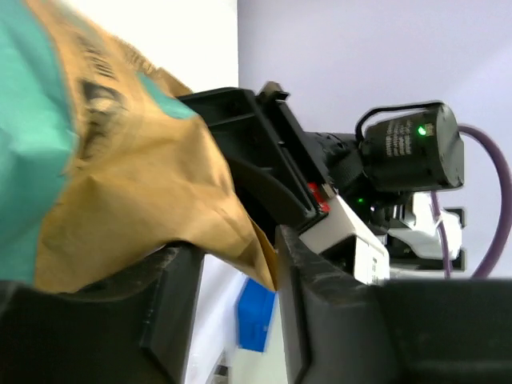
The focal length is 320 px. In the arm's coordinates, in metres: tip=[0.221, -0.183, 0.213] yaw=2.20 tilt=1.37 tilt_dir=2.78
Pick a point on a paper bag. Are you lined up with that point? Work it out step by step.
Paper bag: pixel (145, 174)
Where the gripper would land if lowered straight down: (238, 230)
Error right in the picture ≈ -0.031 m
Error up in the picture ≈ 0.034 m
Picture right, in the arm's axes = (cos(yaw), sin(yaw)) = (cos(2.20), sin(2.20)) = (-0.589, 0.808)
Picture up, in the arm's axes = (-sin(yaw), cos(yaw)) = (-0.808, -0.589)
Move = error right × picture right + error up × picture up = -0.031 × (-0.589, 0.808) + 0.034 × (-0.808, -0.589) = (-0.009, -0.045) m
New position = tip + move = (0.221, -0.183) + (-0.009, -0.045) = (0.212, -0.228) m
Length of the move = √((-0.009)² + (-0.045)²) = 0.046 m
Lined up (within 0.02 m)? 0.046 ≥ 0.02, so no
